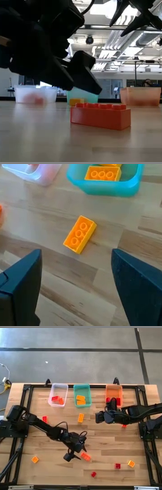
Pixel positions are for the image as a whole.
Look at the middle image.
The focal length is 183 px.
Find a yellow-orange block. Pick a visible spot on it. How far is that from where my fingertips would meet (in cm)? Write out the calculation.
Where the fingertips would meet: pixel (79, 256), depth ~ 10.9 cm
Yellow-orange block: pixel (80, 233), depth ~ 34.7 cm
Ahead = object depth - fingertip depth = 34.7 - 10.9 = 23.8 cm
Right of the fingertips ~ 2.5 cm
Down from the fingertips ~ -0.2 cm
Straight-line distance = sqrt(ahead**2 + right**2 + down**2) = sqrt(23.8**2 + 2.5**2 + (-0.2)**2) = 23.9 cm
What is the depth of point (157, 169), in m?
0.332
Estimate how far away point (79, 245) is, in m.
0.330
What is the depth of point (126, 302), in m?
0.087
